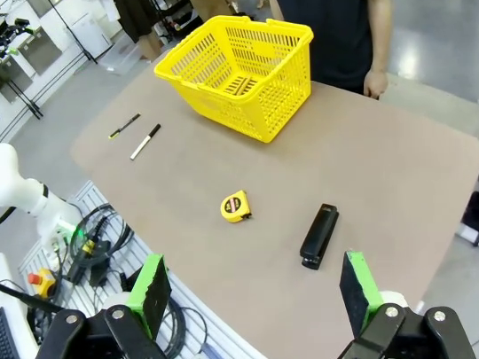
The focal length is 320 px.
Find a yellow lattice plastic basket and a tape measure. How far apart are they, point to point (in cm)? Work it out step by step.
Yellow lattice plastic basket: at (239, 69), depth ≈ 94.7 cm
Tape measure: at (235, 208), depth ≈ 65.9 cm
Offset across the image ≈ 37.3 cm
Depth offset = 94.7 − 65.9 = 28.8 cm
Straight-line distance = √(offset across the image² + depth offset²) = √(37.3² + 28.8²) = 47.1 cm
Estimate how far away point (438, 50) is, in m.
2.043
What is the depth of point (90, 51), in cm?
368.0
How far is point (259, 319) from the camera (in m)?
0.527
